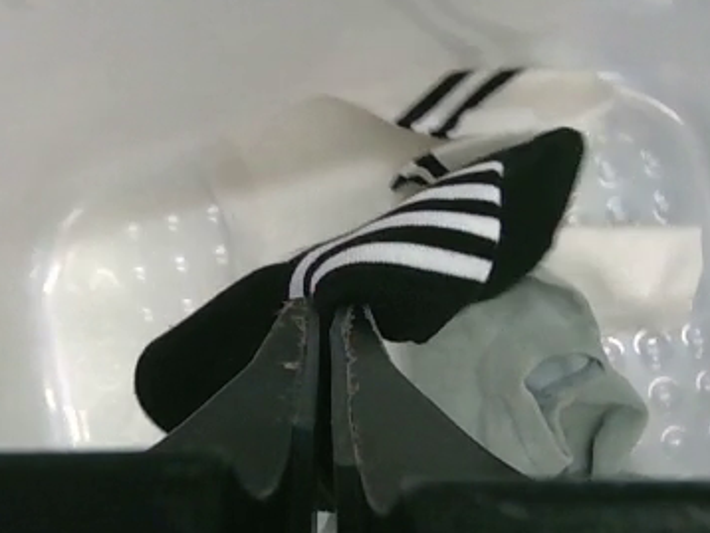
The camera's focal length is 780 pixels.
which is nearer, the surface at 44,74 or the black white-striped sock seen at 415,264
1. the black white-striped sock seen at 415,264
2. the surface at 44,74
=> 1. the black white-striped sock seen at 415,264
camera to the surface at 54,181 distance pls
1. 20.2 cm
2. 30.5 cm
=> 2. 30.5 cm
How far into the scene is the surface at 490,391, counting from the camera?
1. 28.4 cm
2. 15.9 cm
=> 1. 28.4 cm
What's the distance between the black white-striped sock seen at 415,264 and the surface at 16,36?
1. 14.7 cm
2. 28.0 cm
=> 1. 14.7 cm
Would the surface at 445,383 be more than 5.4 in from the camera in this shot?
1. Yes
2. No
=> 1. Yes
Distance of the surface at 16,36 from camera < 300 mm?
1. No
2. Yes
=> 2. Yes
